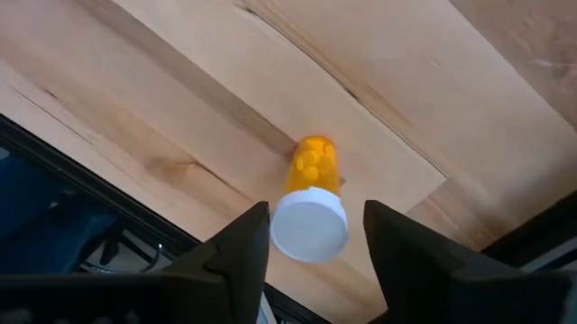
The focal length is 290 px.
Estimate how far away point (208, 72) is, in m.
0.140
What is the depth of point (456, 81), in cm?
13.0
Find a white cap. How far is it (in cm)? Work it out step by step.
Pixel: (309, 234)
Edges: (270, 224), (346, 224)
Span in pixels = 346 - 270 = 76 px
True span ≈ 2.4 cm
Depth = focal length · true span / span in pixels = 290 · 2.4 / 76 = 9.2 cm
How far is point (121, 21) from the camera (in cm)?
13.3
